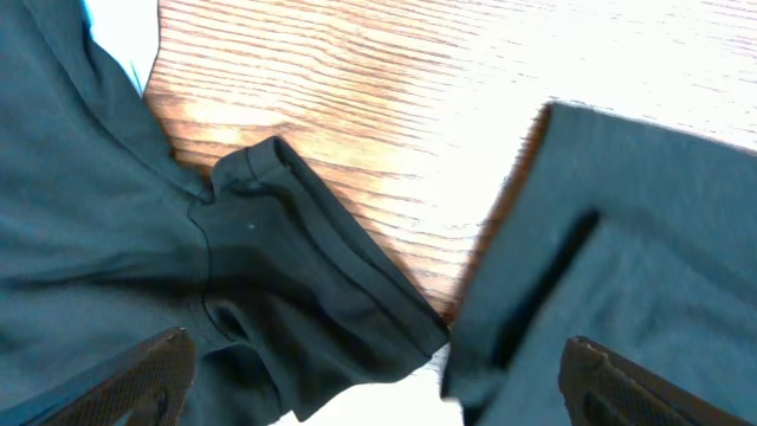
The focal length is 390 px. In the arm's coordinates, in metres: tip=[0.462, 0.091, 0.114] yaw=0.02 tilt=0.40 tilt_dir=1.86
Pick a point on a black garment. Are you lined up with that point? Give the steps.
Black garment: at (146, 250)
Where the gripper would land: (402, 260)
Error right in the picture ≈ -0.141 m
Error up in the picture ≈ 0.005 m
Picture right, in the arm's axes = (cos(yaw), sin(yaw)) = (cos(0.02), sin(0.02)) = (1.000, 0.020)
Picture up, in the arm's axes = (-sin(yaw), cos(yaw)) = (-0.020, 1.000)
Move = error right · picture right + error up · picture up = -0.141 · (1.000, 0.020) + 0.005 · (-0.020, 1.000) = (-0.141, 0.002) m
Target = tip + move = (0.462, 0.091) + (-0.141, 0.002) = (0.321, 0.093) m
Length of the move = √((-0.141)² + 0.002²) = 0.141 m
Lined up (within 0.02 m)? 0.141 ≥ 0.02, so no
